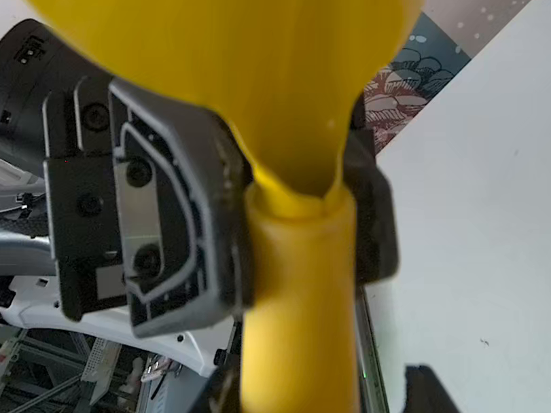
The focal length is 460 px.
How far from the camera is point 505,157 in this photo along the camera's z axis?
446 mm

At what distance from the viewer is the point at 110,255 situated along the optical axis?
0.135 m

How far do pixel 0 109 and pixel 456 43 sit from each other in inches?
23.67

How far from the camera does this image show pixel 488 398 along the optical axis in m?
0.375

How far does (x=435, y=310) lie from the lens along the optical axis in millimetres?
450

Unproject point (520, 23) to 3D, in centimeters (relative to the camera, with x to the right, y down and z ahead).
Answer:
(29.4, -20.4, 50.0)

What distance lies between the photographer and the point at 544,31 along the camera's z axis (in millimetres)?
463

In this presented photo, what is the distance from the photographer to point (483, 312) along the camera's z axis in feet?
1.333

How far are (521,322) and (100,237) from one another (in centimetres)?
35.4

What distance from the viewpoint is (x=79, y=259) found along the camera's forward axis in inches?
5.26

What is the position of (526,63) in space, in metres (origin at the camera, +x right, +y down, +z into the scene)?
(0.279, -0.147, 0.467)

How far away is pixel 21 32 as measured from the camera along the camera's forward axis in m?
0.183

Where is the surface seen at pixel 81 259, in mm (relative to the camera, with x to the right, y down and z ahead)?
(-52, 12, 134)

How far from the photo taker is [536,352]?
354mm
